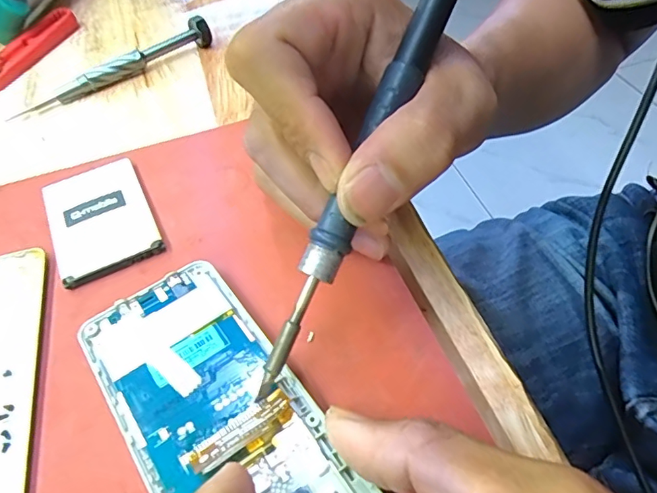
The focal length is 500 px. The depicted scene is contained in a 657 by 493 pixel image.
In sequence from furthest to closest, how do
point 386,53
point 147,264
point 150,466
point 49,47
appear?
point 49,47, point 147,264, point 386,53, point 150,466

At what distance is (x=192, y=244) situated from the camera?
19.8cm

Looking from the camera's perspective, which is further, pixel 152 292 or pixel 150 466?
pixel 152 292

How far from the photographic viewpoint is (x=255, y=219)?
0.678 feet

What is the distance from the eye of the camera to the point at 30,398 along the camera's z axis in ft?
0.524

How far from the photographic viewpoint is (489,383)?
0.163 meters

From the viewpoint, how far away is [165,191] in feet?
0.717

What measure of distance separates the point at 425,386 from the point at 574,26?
0.242 m

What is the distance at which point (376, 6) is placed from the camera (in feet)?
0.510

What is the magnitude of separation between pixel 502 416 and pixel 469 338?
0.092 feet

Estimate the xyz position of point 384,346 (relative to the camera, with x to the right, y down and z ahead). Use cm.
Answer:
(1.8, 3.3, 16.5)

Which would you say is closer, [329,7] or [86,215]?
[329,7]

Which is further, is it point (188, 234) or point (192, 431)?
point (188, 234)

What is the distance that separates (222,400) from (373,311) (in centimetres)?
5.8

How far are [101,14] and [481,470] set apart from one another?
0.374 metres

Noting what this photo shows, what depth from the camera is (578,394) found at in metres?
0.329

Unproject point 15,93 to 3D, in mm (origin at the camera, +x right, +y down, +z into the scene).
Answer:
(-187, -92, 294)

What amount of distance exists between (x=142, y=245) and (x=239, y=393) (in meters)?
0.078

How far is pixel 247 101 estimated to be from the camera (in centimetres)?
27.0

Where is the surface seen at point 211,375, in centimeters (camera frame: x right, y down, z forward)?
(-3.7, 4.1, 15.5)

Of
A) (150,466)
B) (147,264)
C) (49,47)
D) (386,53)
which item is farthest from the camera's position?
(49,47)

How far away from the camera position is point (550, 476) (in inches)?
4.12

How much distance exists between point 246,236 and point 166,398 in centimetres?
7.3
